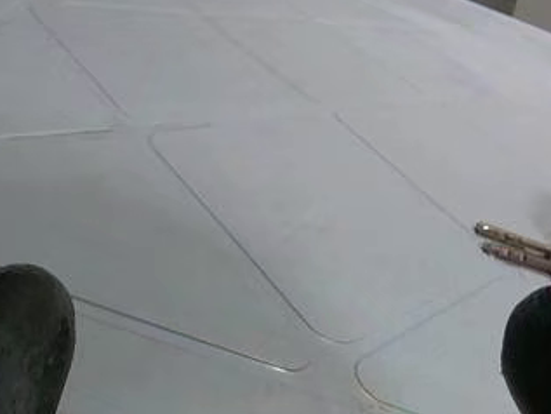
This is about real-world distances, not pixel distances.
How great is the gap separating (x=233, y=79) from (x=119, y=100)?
0.079 m

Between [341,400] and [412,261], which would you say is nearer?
[341,400]

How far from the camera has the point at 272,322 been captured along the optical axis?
188 mm

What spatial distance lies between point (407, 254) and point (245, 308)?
8.1 cm

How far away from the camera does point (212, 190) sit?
0.781 ft

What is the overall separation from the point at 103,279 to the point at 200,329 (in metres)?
0.028

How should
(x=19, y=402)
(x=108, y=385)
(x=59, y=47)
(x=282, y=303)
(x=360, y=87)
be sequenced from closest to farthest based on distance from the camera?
(x=19, y=402) → (x=108, y=385) → (x=282, y=303) → (x=59, y=47) → (x=360, y=87)

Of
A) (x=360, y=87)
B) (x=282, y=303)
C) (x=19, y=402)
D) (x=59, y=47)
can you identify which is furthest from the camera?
(x=360, y=87)

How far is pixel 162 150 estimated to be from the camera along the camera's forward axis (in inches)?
9.83

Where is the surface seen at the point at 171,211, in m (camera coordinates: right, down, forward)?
(-0.032, 0.002, 0.217)

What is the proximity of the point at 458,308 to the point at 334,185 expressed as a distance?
0.233 feet

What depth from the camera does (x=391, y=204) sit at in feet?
0.919

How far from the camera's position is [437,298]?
231 millimetres

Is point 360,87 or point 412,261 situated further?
point 360,87

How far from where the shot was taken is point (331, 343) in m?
0.190

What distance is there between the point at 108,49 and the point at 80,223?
0.140m

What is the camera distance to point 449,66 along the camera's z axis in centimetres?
51.6

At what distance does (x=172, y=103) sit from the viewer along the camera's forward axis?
28.7 centimetres

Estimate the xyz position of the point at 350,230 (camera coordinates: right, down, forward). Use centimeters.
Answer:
(2.6, 0.9, 24.9)

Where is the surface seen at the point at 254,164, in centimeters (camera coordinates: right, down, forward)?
(-0.8, -1.6, 26.7)

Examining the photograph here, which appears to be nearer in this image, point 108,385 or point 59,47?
point 108,385

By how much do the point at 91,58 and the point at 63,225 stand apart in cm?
12.7

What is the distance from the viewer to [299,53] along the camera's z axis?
412 millimetres
